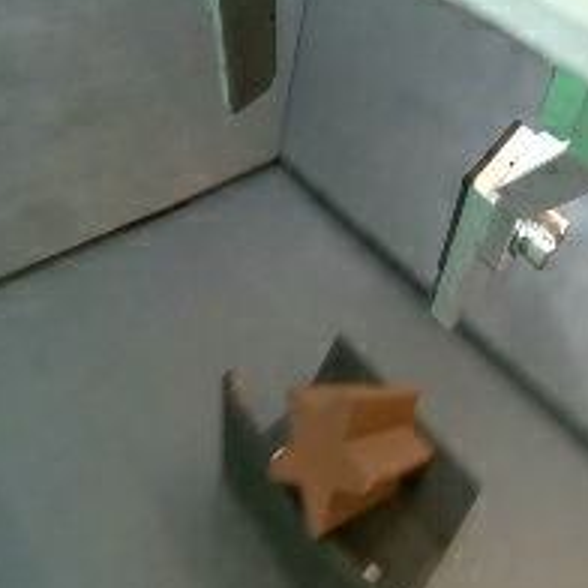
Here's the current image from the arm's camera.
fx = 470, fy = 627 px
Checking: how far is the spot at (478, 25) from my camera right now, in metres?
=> 0.449 m
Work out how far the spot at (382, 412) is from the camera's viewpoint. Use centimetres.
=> 25.3 cm
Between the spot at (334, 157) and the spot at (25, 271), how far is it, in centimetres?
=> 29.7 cm
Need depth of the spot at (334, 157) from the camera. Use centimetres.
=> 49.2 cm
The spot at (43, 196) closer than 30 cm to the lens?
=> no
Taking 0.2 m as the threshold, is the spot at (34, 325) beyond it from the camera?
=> yes
